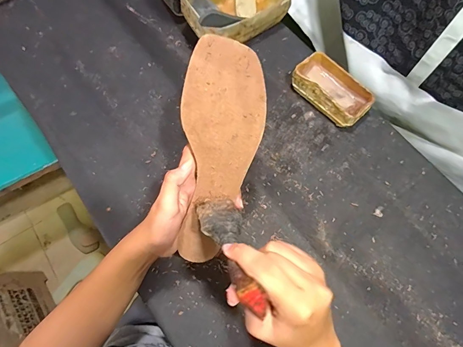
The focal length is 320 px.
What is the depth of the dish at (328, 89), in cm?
53.2
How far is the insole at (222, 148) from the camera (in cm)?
34.4
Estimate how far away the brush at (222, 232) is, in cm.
27.7
